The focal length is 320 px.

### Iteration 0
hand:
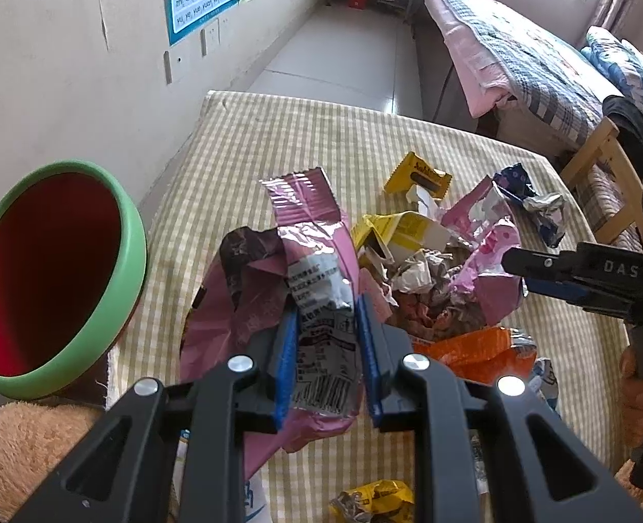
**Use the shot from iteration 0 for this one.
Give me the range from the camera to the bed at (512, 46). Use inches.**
25 inches


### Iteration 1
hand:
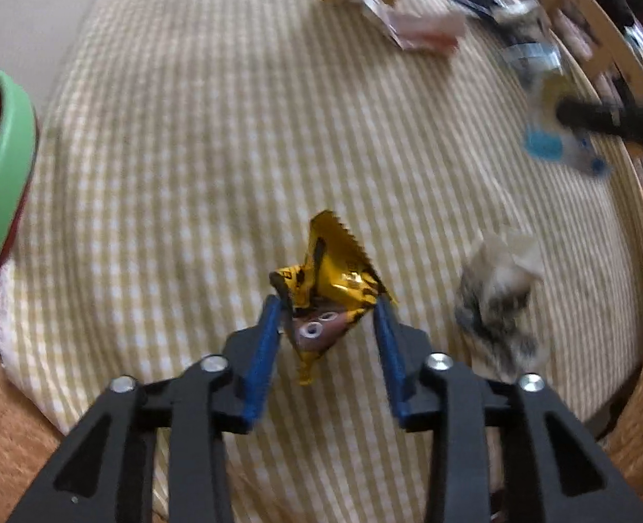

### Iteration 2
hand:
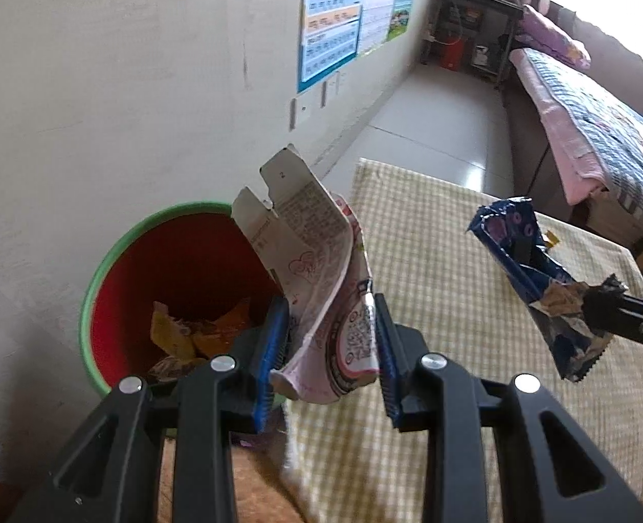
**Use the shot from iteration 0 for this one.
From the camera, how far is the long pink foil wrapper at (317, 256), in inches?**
4 inches


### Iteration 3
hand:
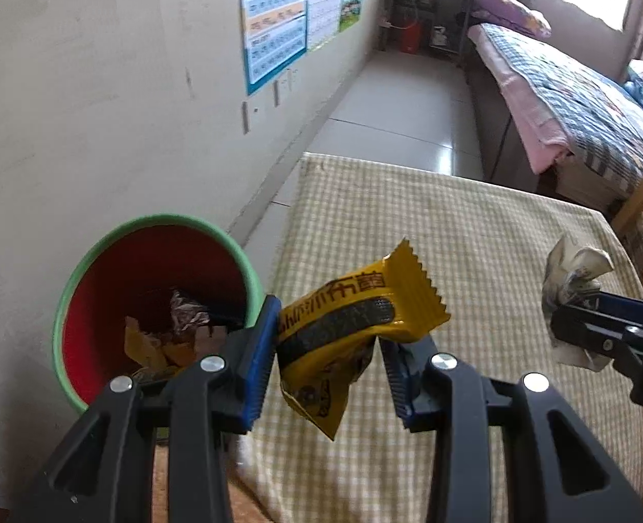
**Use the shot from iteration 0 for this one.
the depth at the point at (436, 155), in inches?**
14 inches

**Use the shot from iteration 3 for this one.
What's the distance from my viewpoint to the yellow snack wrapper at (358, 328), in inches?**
3 inches

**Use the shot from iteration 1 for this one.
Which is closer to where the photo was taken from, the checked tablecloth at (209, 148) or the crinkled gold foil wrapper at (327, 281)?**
the crinkled gold foil wrapper

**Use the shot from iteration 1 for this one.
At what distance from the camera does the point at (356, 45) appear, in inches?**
7 inches

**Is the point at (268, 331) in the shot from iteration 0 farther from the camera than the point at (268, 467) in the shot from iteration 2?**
no

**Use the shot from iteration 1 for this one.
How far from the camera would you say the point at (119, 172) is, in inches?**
6 inches

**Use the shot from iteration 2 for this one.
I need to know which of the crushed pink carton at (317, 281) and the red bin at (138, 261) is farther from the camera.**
the red bin

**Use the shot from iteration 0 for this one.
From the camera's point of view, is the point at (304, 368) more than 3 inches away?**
yes

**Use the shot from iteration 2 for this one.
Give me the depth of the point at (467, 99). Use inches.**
66 inches

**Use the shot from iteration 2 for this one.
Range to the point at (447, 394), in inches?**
3 inches

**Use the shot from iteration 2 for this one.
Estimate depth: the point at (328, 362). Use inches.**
4 inches

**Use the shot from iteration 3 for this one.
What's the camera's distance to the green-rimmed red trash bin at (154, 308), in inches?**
16 inches

